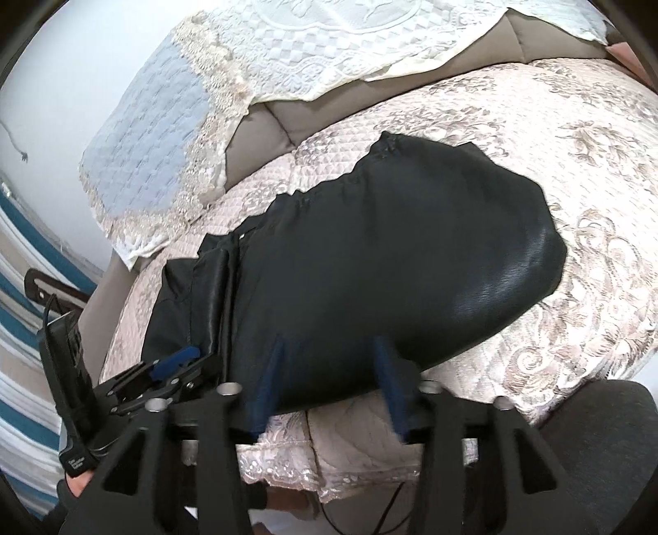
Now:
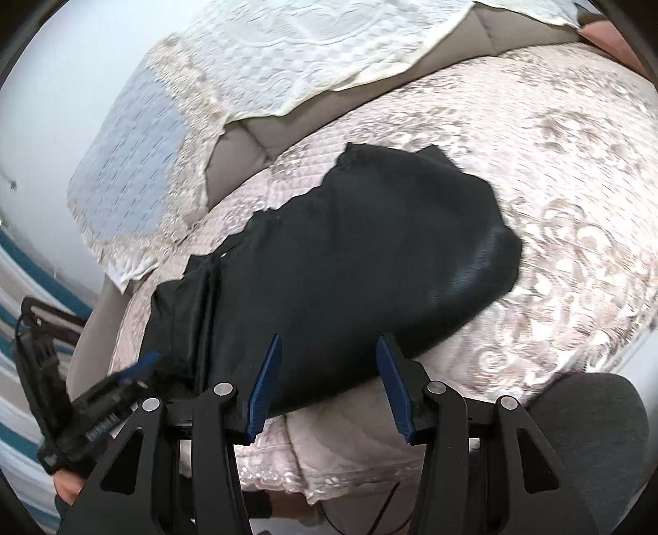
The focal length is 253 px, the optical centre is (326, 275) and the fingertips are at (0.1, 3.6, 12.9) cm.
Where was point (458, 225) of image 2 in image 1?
[507, 223]
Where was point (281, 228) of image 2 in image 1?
[309, 212]
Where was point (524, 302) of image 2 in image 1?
[560, 306]
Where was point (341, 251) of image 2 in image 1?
[378, 240]
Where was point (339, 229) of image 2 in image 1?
[377, 216]
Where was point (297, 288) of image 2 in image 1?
[329, 275]
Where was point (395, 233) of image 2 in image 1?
[439, 225]
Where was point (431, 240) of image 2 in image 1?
[479, 235]
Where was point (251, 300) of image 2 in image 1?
[277, 283]
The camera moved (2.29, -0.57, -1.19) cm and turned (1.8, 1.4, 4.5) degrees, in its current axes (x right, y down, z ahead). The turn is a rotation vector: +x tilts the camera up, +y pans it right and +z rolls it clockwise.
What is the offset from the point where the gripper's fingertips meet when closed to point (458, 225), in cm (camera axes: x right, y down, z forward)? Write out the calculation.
Match in image 1: (507, 223)
Lens distortion: too large to triangulate
Depth ≈ 13.3 cm
Right of the camera ≈ 7.8 cm
Down from the camera ≈ -2.9 cm
Offset = (right, down, depth) − fingertips = (7.8, -2.9, 13.3) − (0.1, 3.6, 12.9) = (7.7, -6.5, 0.4) cm
Would the fingertips close on that exact spot? no
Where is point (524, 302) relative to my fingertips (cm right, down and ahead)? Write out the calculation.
Match in image 1: (560, 306)
Lens distortion: too large to triangulate
Depth ≈ 12.3 cm
Right of the camera ≈ 12.4 cm
Down from the camera ≈ 1.7 cm
Offset = (right, down, depth) − fingertips = (12.4, 1.7, 12.3) − (0.1, 3.6, 12.9) = (12.3, -1.9, -0.6) cm
Would the fingertips close on that exact spot? no
